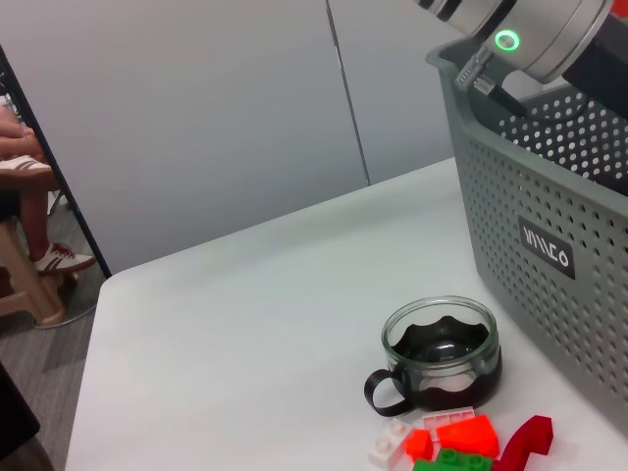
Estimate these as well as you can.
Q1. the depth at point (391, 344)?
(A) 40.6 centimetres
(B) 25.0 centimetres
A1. A

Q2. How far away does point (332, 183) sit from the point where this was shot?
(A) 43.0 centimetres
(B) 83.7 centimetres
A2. B

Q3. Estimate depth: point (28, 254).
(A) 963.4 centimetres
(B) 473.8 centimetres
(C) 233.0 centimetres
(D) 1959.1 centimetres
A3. C

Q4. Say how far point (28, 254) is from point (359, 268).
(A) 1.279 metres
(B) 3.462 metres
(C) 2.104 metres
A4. C

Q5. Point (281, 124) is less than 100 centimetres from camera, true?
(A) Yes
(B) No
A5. A

